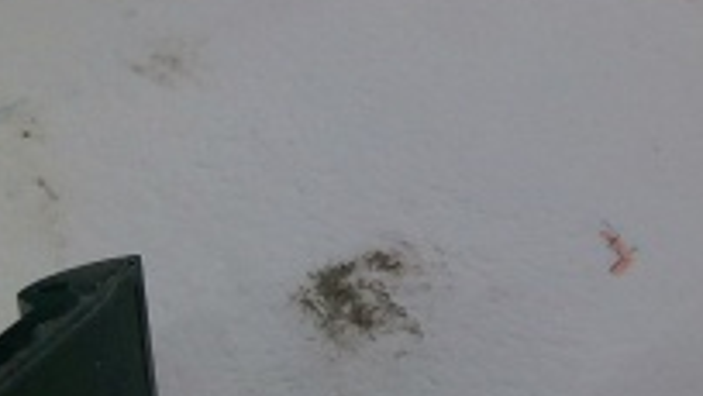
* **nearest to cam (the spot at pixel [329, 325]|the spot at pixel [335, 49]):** The spot at pixel [329, 325].
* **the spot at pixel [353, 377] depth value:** 0.132 metres.
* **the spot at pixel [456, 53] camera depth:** 0.191 metres.
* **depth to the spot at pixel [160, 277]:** 0.143 metres.
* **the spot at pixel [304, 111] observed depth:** 0.173 metres.
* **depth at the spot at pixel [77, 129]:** 0.163 metres.
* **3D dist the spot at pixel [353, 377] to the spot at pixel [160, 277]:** 0.041 metres.
